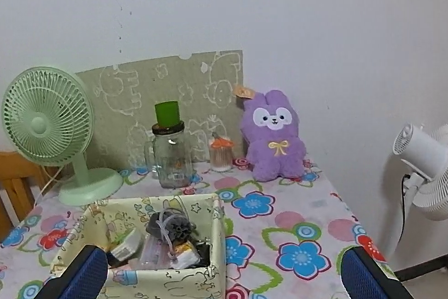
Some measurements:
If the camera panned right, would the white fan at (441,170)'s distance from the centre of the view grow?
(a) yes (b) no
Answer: (b) no
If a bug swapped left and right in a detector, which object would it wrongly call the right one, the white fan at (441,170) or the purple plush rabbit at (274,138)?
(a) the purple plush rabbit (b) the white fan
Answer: (a) the purple plush rabbit
